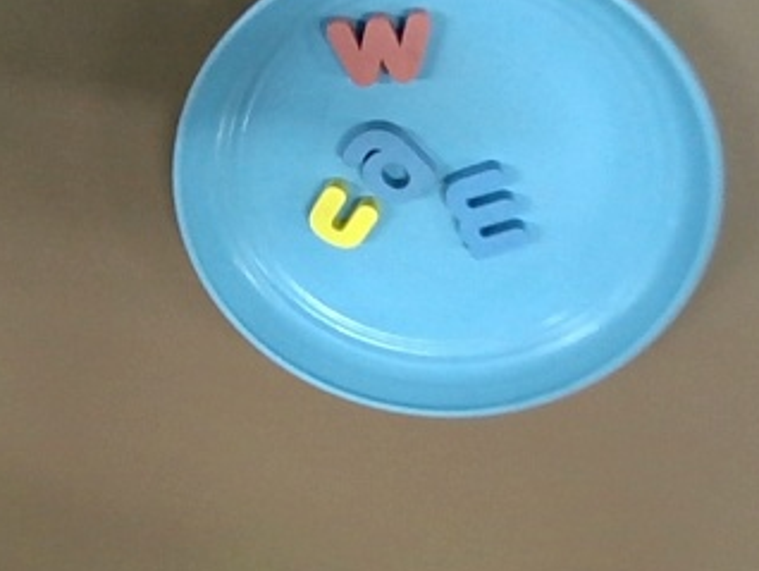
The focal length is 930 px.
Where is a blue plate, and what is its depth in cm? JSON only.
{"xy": [542, 177], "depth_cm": 34.9}
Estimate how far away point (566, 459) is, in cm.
43.3
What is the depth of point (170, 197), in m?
0.37
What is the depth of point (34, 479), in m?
0.48
